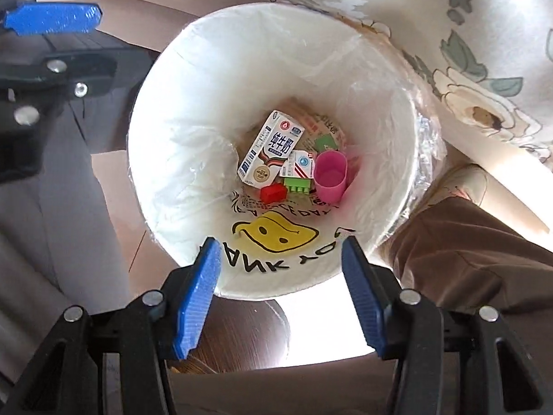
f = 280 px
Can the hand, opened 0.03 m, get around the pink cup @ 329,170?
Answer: No.
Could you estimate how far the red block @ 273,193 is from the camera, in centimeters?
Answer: 43.2 cm.
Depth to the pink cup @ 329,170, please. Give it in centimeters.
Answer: 42.9 cm.
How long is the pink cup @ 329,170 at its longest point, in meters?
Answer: 0.080 m.
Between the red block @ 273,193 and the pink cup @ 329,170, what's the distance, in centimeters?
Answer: 9.2 cm.
